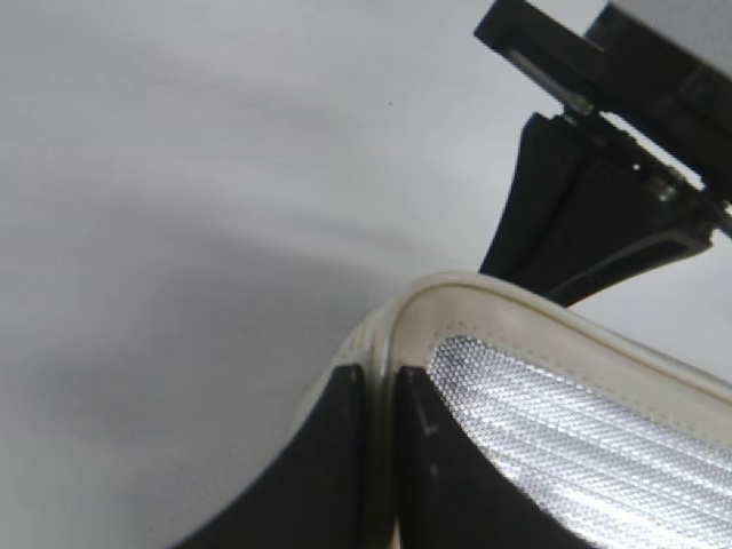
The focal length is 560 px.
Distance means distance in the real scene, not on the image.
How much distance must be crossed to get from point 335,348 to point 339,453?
6.71 inches

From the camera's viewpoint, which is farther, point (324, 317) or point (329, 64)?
point (329, 64)

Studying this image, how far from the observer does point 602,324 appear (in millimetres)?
275

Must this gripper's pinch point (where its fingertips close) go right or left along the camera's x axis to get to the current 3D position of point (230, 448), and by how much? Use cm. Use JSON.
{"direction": "left", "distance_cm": 5.8}

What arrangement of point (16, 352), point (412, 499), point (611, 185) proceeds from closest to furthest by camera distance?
1. point (412, 499)
2. point (611, 185)
3. point (16, 352)

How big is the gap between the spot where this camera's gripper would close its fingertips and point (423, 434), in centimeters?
3.2

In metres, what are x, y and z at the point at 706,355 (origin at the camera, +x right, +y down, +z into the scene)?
(0.166, 0.049, 0.278)

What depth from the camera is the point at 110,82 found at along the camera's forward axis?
0.903 ft

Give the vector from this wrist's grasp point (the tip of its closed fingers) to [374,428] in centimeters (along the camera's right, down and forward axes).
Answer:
(-0.1, -0.3, -1.4)

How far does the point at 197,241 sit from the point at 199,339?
0.045 metres

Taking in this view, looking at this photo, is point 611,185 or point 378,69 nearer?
point 611,185

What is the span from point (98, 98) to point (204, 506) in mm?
191

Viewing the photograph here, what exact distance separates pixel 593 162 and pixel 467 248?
128 millimetres

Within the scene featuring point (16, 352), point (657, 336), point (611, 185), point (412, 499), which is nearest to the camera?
point (412, 499)

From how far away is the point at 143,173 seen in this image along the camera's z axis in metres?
0.264

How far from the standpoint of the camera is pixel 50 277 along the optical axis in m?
0.243

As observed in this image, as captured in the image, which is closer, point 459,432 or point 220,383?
point 459,432

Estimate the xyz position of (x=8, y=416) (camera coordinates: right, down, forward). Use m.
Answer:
(-0.141, 0.064, 0.224)

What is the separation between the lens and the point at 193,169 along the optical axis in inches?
10.55

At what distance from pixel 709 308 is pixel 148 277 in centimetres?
27.2

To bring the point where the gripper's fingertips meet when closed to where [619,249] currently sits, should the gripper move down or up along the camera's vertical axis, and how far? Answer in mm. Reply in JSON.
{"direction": "up", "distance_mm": 37}

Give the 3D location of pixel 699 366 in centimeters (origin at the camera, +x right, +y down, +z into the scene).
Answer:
(16.2, 5.4, 27.6)

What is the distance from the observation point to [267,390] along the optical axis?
0.794 ft

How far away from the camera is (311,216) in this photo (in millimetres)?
270

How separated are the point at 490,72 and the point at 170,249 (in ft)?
0.631

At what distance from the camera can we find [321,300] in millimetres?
258

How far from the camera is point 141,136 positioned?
26.9cm
